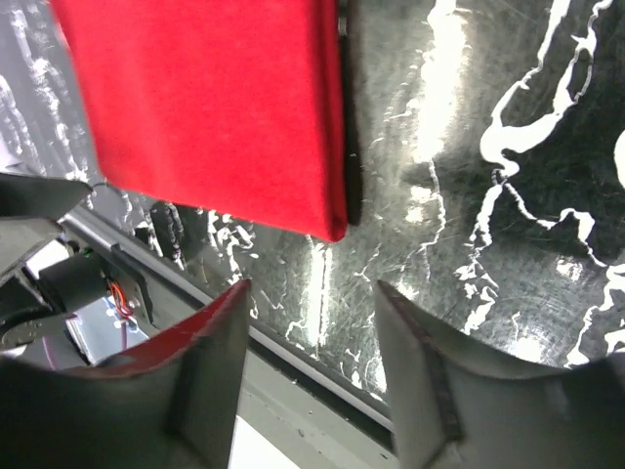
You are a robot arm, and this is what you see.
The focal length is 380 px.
1. What is the depth value of the surface at (180, 269)? [metres]
~0.359 metres
2. Is the surface at (165, 160) more distant from the camera than 0.11 metres?
yes
3. Given the surface at (297, 268) and the surface at (330, 107), return the one closer to the camera.
the surface at (330, 107)
4. So how far away from us is the surface at (270, 337) in this picture? [metres]
~0.303 metres
